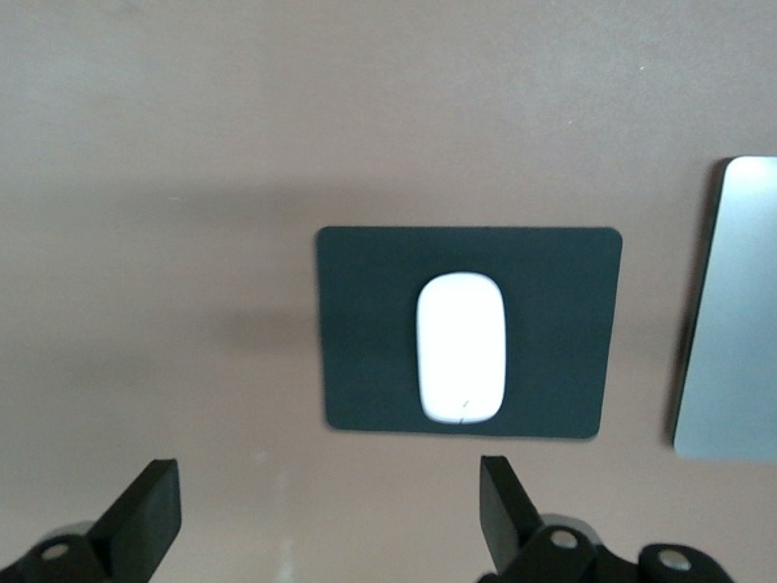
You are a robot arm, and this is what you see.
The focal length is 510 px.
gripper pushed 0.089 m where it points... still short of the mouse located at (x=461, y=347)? yes
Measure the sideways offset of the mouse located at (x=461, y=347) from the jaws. right 7.7 cm
